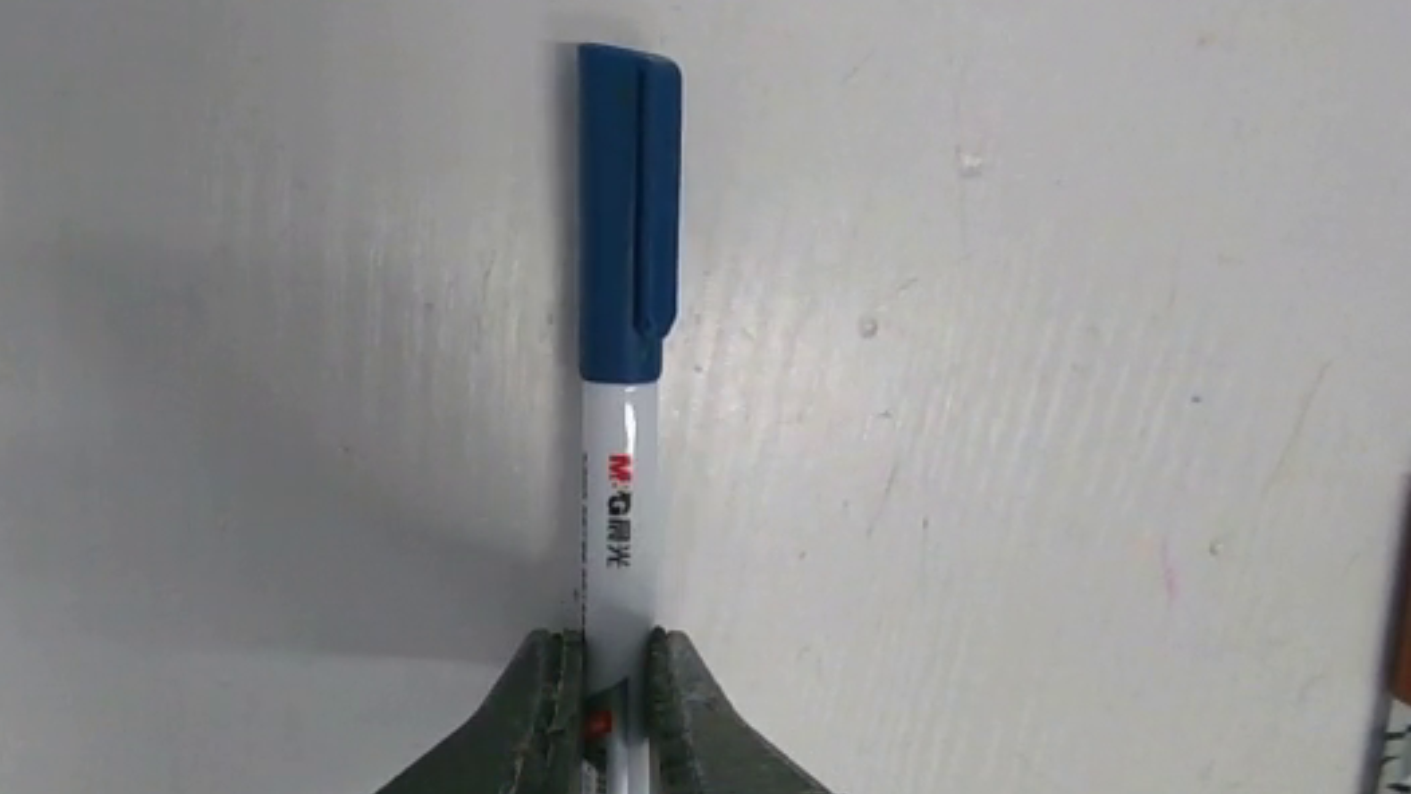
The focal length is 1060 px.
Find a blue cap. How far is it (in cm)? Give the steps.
Position in the image: (631, 89)
Opposite edges: (629, 52), (629, 382)
Span in pixels = 382 − 52 = 330 px
Real span ≈ 4.0 cm
Depth = focal length × real span ÷ span in pixels = 1060 × 4.0 ÷ 330 = 12.8 cm
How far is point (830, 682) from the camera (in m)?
0.167
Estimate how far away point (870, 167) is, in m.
0.146
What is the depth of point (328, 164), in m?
0.128
